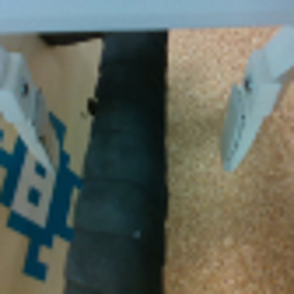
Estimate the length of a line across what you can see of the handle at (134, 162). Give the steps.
True size ~ 2.7 cm
Edges: (86, 161), (163, 164)
Apparent size = sqrt((163 - 86)**2 + (164 - 161)**2) = 77 px
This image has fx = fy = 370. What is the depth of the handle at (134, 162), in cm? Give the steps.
Depth = focal length * true size / apparent size = 370 * 2.7 / 77 = 13.0 cm
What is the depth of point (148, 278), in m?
0.110
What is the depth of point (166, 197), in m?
0.130
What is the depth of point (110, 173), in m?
0.124
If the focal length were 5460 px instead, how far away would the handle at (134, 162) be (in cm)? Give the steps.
Depth = focal length * true size / apparent size = 5460 * 2.7 / 77 = 191.5 cm
